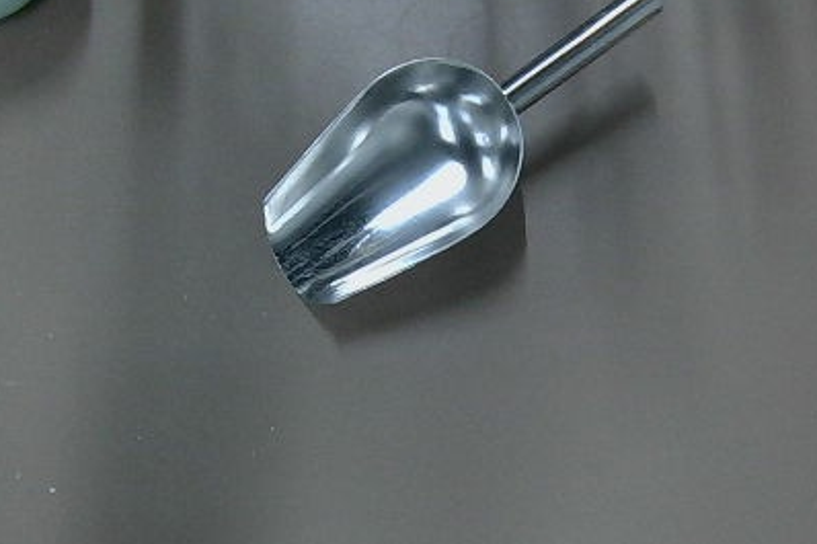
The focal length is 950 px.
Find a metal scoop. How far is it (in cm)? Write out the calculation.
Position in the image: (419, 163)
Endpoints: (401, 65), (516, 180)
Span in pixels = √((516 − 401)² + (180 − 65)²) = 163 px
Physical span ≈ 8.6 cm
Depth = focal length × physical span / span in pixels = 950 × 8.6 / 163 = 50.1 cm
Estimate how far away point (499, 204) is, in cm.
47.5
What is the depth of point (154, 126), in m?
0.53
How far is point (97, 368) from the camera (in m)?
0.51
